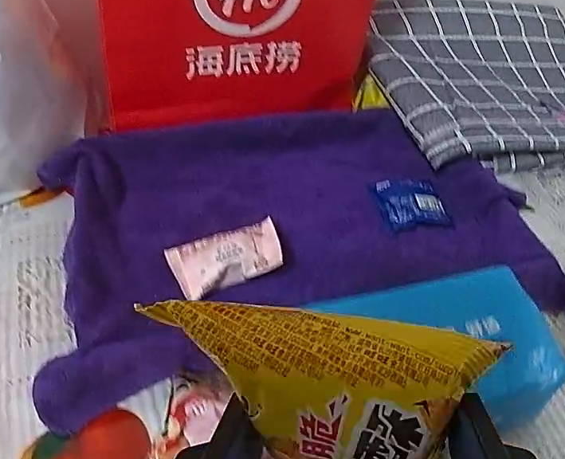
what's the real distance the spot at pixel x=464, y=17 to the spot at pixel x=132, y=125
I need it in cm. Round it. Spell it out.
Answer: Forty centimetres.
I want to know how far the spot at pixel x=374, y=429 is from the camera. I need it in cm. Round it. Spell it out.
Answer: Nine centimetres.
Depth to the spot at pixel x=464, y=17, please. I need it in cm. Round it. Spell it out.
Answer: Fifty-three centimetres.
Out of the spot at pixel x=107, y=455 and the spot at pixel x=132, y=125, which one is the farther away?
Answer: The spot at pixel x=132, y=125.
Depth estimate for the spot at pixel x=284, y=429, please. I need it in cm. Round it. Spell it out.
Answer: Ten centimetres.
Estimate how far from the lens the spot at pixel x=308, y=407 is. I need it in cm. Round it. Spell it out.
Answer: Nine centimetres.
